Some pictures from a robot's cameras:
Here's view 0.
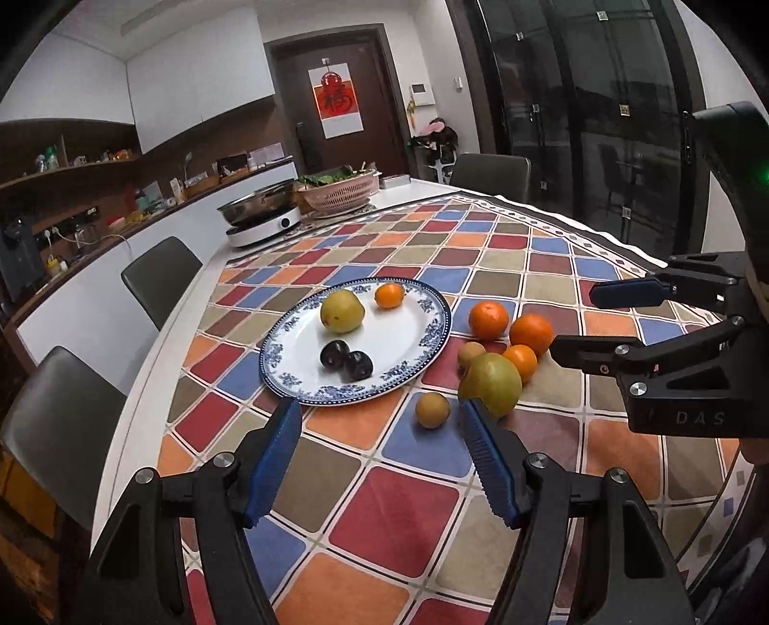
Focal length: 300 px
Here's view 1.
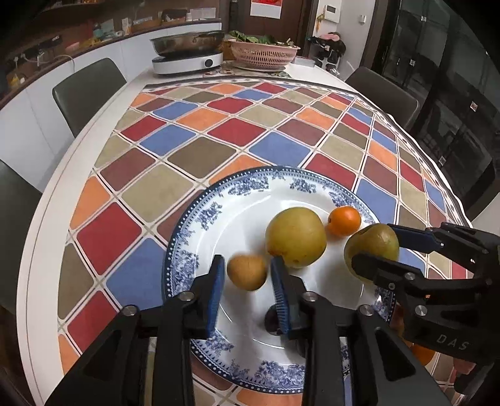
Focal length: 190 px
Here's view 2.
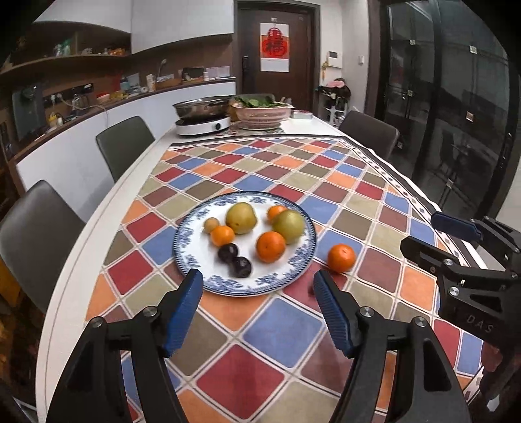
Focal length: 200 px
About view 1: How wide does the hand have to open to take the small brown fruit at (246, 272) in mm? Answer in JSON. {"answer_mm": 25}
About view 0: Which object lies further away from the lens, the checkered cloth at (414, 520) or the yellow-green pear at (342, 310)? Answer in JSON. {"answer": "yellow-green pear"}
